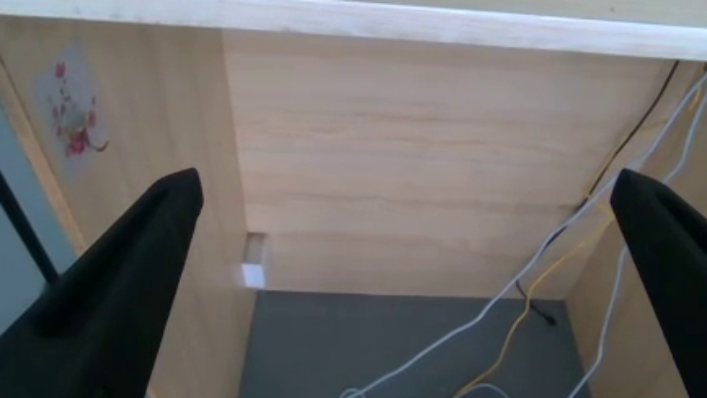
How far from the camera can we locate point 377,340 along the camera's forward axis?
1197 mm

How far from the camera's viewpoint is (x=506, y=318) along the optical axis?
124.2 centimetres

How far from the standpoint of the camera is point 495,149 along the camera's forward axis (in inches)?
37.99

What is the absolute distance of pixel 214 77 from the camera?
79.0 cm

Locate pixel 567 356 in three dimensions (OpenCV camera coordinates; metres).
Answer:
(0.477, 0.352, 1.191)

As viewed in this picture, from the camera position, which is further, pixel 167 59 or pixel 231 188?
pixel 231 188

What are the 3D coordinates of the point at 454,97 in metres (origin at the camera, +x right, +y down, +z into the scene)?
(0.166, -0.165, 0.887)

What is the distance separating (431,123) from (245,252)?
1.475 ft

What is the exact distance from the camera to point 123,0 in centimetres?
25.6

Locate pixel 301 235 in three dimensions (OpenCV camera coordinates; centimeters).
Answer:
(-10.5, 7.7, 112.7)

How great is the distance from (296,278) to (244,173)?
0.324 m

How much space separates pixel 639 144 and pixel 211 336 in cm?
78.2

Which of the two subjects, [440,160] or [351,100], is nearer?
[351,100]

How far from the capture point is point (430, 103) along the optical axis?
0.897 meters

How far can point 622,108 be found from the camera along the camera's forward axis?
898mm

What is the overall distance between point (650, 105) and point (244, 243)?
770mm

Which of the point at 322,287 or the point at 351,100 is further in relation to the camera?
the point at 322,287

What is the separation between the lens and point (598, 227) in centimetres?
109.7

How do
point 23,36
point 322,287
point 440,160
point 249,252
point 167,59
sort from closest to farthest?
point 23,36
point 167,59
point 440,160
point 249,252
point 322,287

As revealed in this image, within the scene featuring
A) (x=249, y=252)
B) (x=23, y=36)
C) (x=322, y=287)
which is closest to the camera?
(x=23, y=36)

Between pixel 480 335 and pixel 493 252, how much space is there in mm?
200

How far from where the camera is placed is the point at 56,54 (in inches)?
14.53

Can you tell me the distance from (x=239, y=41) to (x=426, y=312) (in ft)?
2.414
